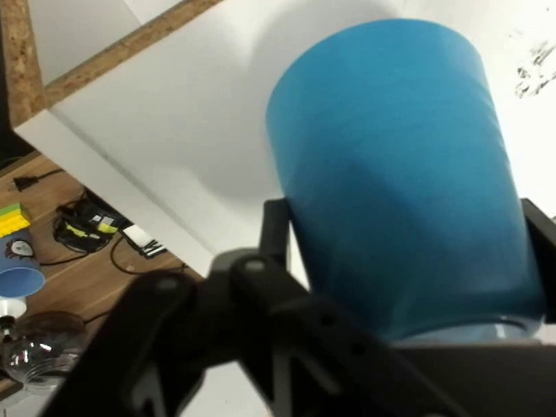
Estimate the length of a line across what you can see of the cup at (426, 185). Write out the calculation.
True size ≈ 6.4 cm
Opposite edges: (293, 223), (509, 163)
Size in the image = √((509 − 293)² + (223 − 163)²) = 224 px
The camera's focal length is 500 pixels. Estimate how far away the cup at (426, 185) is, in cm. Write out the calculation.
Distance from the camera = focal length × true size ÷ size in the image = 500 × 6.4 ÷ 224 = 14.3 cm
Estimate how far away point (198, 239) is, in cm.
24.1
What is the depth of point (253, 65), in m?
0.187
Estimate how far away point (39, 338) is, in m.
1.044
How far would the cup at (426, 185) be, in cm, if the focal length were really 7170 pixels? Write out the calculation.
Distance from the camera = focal length × true size ÷ size in the image = 7170 × 6.4 ÷ 224 = 204.9 cm
